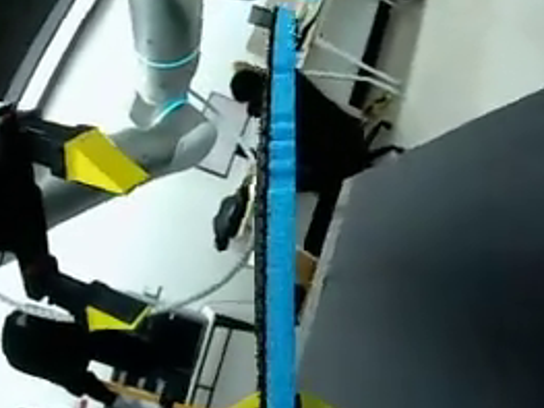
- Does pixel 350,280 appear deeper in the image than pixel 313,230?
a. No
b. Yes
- a
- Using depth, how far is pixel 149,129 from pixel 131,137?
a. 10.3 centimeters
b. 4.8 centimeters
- b
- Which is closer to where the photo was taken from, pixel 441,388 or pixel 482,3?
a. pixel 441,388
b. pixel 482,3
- a
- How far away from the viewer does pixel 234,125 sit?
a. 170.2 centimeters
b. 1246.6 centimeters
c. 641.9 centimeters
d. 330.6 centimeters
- d
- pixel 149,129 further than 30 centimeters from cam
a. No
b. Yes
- b
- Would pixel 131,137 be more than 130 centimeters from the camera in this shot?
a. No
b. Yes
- a
